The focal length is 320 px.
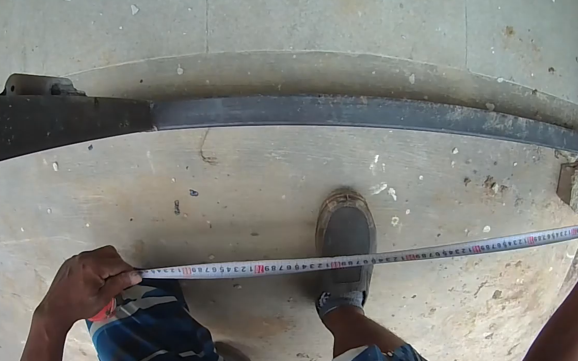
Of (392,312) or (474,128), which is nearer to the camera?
(474,128)

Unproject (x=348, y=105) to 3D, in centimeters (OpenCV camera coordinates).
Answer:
(7.0, -9.0, 36.5)

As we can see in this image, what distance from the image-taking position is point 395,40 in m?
0.417

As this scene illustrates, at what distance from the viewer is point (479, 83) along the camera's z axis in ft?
1.421

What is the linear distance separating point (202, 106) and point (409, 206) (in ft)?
1.214

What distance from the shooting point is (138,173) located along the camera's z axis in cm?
47.9

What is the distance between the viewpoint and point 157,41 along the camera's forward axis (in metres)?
0.407

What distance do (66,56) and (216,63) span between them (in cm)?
26.3

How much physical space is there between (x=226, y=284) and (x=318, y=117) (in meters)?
0.366

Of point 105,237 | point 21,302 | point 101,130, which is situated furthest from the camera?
point 21,302

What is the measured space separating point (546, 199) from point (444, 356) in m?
0.489

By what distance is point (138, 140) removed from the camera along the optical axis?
0.460 m

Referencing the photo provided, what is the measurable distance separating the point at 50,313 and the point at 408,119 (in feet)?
1.642

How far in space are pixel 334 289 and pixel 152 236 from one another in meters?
0.327

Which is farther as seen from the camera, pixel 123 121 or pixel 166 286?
pixel 166 286

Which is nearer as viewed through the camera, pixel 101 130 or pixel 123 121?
pixel 101 130

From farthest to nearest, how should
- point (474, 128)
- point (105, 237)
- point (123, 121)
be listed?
1. point (105, 237)
2. point (474, 128)
3. point (123, 121)

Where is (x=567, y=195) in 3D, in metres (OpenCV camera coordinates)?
(0.572, 0.010, 0.462)

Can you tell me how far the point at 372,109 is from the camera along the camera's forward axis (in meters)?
0.365

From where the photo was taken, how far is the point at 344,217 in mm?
469

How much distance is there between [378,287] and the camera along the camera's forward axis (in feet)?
1.909

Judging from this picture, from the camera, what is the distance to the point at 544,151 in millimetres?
475

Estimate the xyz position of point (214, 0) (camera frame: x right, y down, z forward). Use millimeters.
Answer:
(-103, -261, 394)
